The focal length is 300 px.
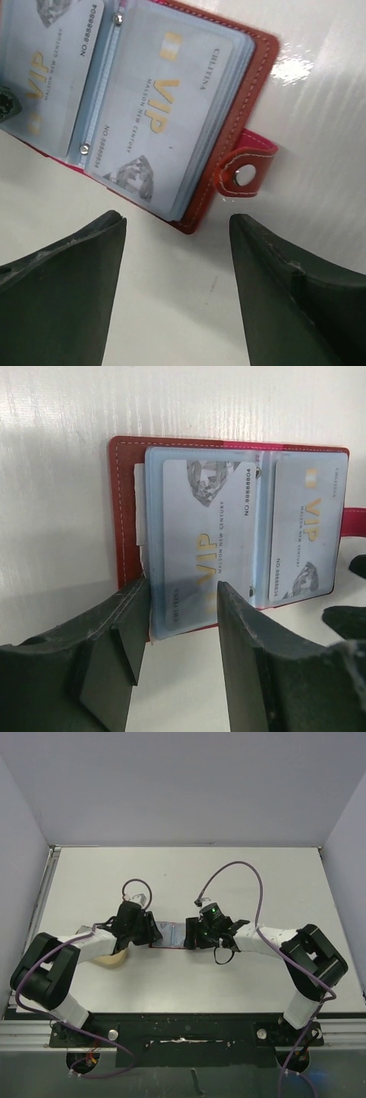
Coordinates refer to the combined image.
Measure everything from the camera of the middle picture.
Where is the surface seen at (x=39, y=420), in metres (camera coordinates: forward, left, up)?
(0.123, 0.059, 0.053)

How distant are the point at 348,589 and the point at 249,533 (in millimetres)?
122

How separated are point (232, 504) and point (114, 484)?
6.1 centimetres

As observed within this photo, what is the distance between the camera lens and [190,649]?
0.178 m

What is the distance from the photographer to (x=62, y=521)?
0.135 metres

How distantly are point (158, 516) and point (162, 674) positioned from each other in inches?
3.73

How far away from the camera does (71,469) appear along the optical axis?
0.132m

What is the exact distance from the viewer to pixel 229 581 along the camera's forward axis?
0.553 ft

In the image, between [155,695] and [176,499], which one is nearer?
[176,499]

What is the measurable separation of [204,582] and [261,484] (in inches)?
2.46

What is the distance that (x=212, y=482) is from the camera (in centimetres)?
15.0

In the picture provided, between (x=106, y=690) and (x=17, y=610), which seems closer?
(x=106, y=690)

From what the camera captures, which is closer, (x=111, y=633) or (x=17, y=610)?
(x=111, y=633)

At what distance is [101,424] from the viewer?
0.133 meters

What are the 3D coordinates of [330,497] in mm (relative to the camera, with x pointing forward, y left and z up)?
(187, -94, 33)

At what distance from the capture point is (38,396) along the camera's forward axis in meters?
0.121

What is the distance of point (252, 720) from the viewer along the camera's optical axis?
69 millimetres
